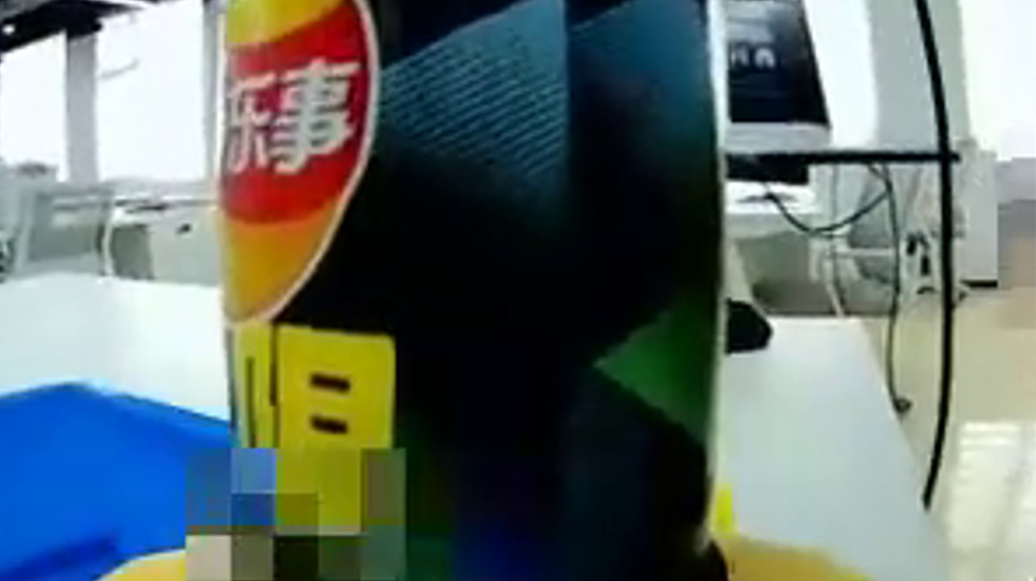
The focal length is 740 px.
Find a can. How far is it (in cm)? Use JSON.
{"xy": [470, 155], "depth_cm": 6.8}
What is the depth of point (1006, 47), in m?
3.601
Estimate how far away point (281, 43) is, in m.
0.073
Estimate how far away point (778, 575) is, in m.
0.086
